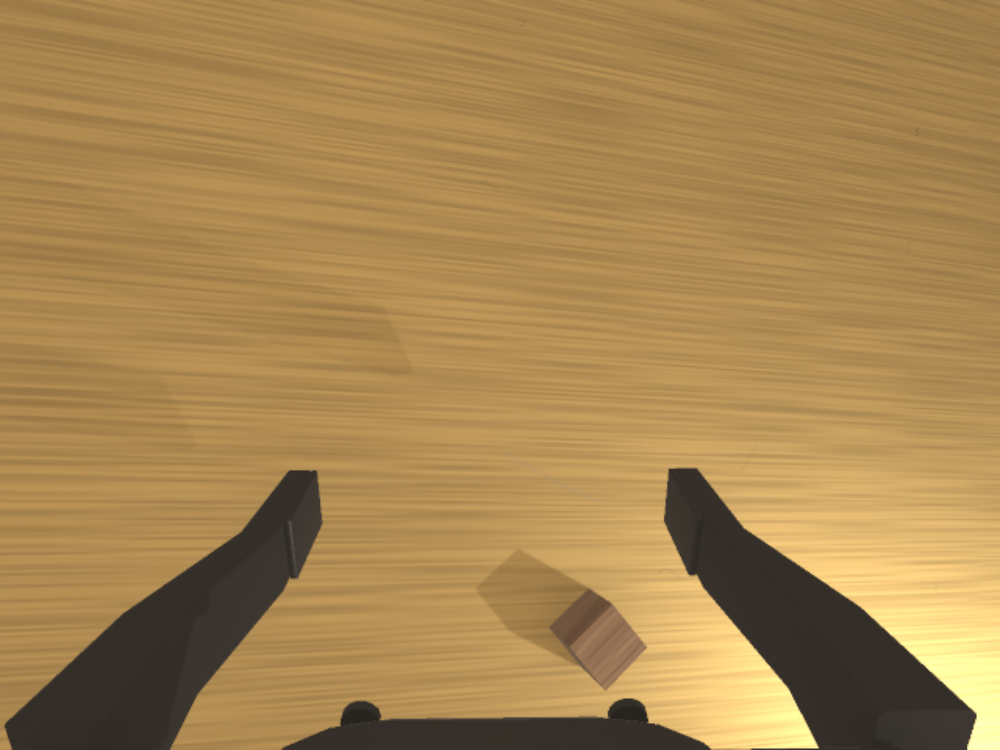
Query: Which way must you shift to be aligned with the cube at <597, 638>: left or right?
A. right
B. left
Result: A. right
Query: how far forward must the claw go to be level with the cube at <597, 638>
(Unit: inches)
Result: 0.4 inches
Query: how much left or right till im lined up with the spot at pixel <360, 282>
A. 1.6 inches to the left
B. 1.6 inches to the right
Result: A. 1.6 inches to the left
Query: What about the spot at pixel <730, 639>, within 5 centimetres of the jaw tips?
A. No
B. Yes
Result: A. No
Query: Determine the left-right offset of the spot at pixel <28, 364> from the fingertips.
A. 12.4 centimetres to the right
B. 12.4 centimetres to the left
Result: B. 12.4 centimetres to the left
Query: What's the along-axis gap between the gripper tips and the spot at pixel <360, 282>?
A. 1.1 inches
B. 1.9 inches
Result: B. 1.9 inches
